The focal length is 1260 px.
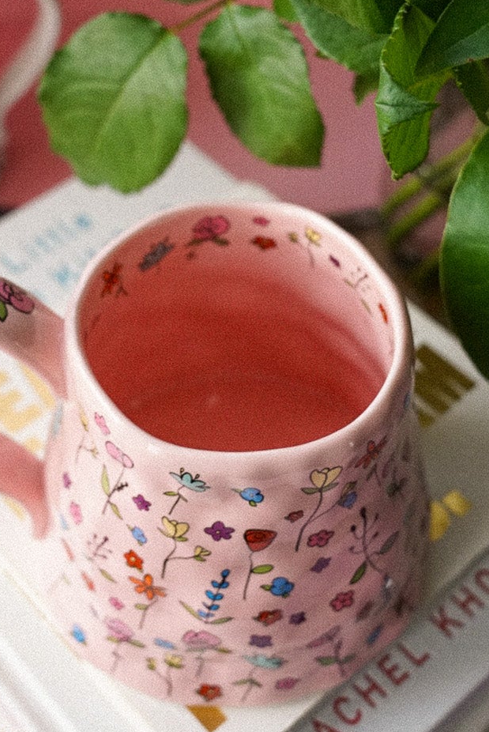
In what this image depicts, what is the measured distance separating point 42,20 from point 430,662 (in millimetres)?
374

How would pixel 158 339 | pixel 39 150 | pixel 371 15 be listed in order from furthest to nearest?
pixel 39 150 > pixel 158 339 > pixel 371 15

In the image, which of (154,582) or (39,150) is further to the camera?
(39,150)

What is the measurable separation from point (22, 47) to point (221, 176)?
0.15 meters

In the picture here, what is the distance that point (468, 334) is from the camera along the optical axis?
0.37 m

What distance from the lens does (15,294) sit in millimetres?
363

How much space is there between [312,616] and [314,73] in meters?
0.39

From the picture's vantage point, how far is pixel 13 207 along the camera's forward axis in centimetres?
67

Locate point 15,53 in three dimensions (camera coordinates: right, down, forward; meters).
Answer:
(-0.13, -0.18, 0.72)

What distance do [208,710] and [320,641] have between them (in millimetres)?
50

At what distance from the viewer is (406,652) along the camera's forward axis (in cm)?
45

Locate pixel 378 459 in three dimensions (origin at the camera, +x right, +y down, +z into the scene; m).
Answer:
(0.04, 0.03, 0.36)

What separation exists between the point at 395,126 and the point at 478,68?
43mm

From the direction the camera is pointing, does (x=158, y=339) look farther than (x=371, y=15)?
Yes

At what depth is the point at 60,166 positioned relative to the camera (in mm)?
688

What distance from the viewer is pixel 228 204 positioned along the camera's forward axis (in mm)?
398

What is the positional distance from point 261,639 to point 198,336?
12 centimetres

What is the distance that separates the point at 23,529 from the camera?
46 centimetres

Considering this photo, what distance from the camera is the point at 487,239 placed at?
1.20 ft

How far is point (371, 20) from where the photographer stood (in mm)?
317

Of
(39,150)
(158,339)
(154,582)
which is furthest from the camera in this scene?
(39,150)

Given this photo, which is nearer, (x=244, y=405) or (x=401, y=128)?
(x=401, y=128)

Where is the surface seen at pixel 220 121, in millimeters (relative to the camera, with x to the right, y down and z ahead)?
(-14, -140, 714)
